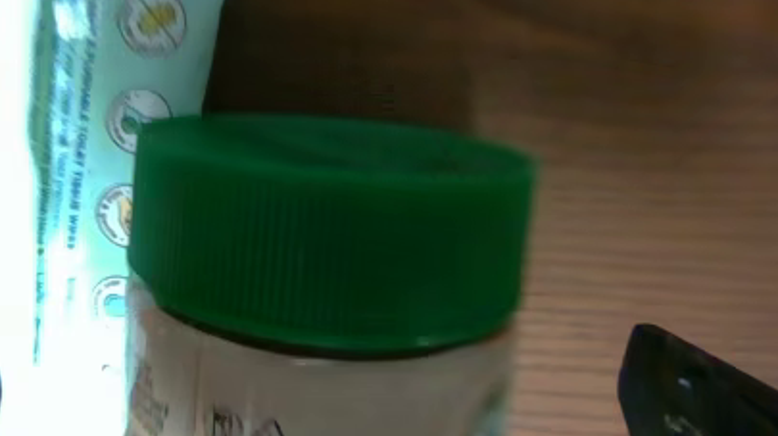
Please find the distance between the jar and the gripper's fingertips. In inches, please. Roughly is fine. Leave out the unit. 1
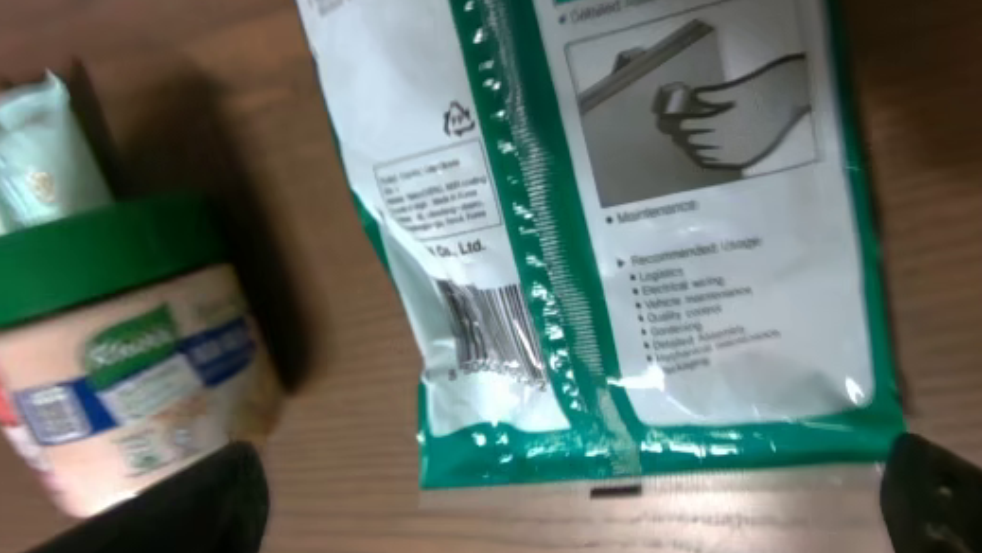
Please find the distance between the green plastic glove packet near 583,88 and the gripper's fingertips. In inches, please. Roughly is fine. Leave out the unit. 4
